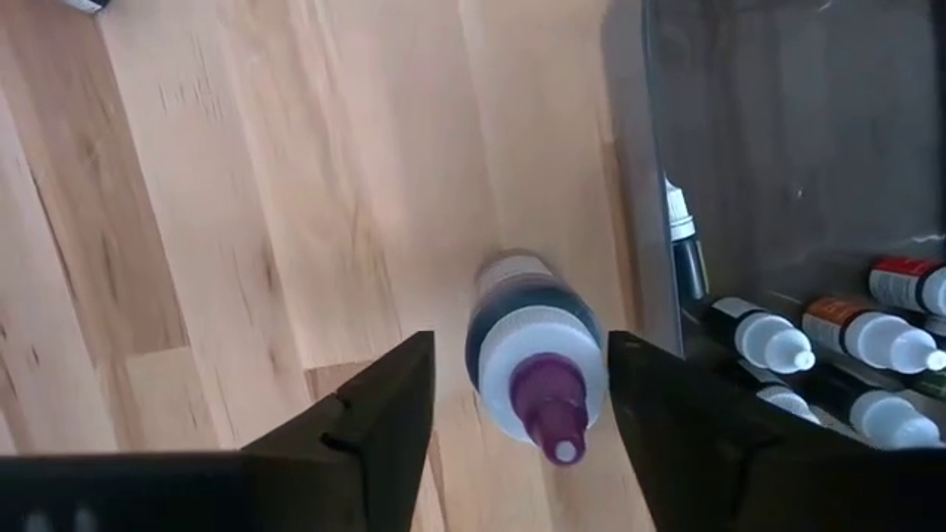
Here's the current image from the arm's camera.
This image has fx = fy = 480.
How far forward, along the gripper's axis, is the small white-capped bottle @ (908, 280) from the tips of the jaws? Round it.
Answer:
~6 cm
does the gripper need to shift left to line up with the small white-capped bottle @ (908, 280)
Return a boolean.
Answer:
false
